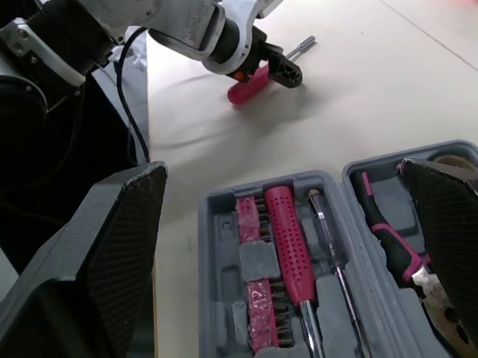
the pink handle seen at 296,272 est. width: 2.1 cm
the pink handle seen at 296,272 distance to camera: 24.7 cm
